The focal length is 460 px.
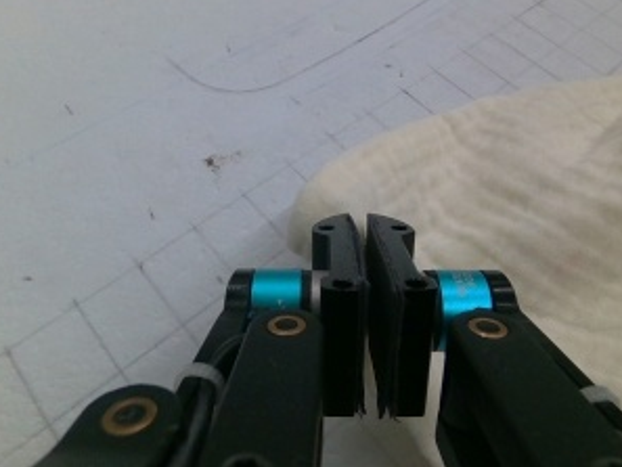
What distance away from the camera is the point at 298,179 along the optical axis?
15.5 centimetres

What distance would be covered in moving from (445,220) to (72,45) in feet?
0.522

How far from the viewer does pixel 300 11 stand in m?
0.201

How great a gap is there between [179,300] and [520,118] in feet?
0.460

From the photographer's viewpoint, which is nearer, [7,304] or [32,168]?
[7,304]

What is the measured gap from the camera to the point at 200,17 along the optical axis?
19.4cm

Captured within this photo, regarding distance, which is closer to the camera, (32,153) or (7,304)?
(7,304)

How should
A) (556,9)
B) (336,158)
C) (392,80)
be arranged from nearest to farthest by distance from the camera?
(336,158)
(392,80)
(556,9)

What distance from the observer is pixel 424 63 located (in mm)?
189

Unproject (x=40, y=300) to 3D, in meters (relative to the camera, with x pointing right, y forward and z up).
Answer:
(-0.076, 0.128, -0.019)

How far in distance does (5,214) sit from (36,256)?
0.020 metres

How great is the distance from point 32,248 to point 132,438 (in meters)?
0.106

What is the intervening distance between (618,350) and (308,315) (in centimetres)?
9.1

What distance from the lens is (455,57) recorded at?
0.192 m

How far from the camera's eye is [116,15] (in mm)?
191

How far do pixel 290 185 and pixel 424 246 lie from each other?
49mm

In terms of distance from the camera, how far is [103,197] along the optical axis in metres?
0.146

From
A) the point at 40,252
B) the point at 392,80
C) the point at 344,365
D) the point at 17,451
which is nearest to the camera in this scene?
the point at 344,365

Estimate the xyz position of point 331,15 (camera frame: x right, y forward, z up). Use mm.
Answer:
(9, 200, 96)

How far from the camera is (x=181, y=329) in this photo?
0.416ft

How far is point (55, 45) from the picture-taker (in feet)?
0.590

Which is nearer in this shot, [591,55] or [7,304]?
[7,304]

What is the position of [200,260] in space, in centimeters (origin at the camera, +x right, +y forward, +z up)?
(-3.3, 13.8, -0.8)
